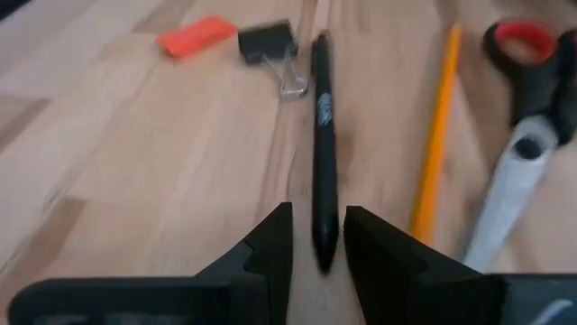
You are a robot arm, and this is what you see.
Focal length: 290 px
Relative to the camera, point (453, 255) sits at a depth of 0.10 meters.
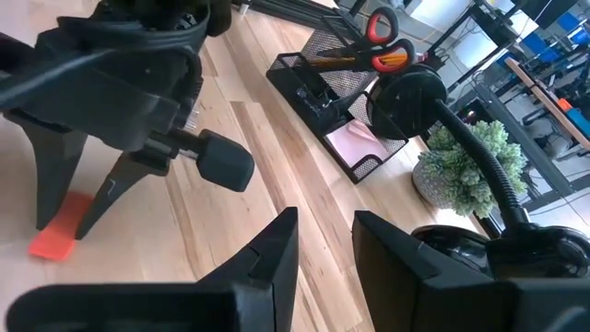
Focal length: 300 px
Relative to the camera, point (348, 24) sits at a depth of 0.39 meters.
